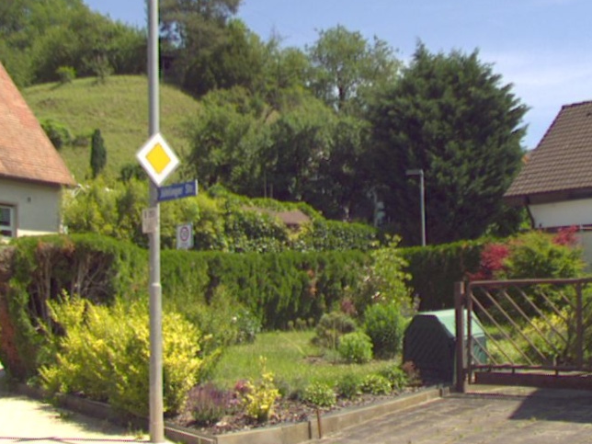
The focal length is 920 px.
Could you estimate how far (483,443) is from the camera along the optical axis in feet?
29.6

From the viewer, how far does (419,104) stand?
42.1 metres

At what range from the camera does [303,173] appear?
154 ft

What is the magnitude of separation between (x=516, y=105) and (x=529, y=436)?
3652 centimetres

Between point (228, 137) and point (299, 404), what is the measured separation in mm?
39736

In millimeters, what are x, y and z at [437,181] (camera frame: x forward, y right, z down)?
(41178, 6214, -1712)

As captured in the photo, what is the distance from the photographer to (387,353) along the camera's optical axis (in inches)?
582

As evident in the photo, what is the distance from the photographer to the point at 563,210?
96.9 ft

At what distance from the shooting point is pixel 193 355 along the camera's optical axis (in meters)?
9.91

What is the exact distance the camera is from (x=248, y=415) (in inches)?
392

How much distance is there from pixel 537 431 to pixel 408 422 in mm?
1671

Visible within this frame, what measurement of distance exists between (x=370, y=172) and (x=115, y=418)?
3488 cm

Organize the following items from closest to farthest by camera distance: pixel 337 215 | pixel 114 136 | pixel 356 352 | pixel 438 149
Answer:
pixel 356 352, pixel 438 149, pixel 337 215, pixel 114 136

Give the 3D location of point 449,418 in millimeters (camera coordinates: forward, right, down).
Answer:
(10587, 1772, 2214)

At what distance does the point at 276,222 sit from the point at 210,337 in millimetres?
26649

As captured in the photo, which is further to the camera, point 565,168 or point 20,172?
point 20,172

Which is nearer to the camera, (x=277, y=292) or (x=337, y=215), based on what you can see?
(x=277, y=292)

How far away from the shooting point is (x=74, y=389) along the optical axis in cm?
1203

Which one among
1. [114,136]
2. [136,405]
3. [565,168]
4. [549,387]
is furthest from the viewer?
[114,136]

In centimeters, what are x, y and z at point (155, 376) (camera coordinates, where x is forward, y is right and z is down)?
(978, -152, 162)

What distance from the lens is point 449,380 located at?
41.0 feet

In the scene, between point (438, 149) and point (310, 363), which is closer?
point (310, 363)

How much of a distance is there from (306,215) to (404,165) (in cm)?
591
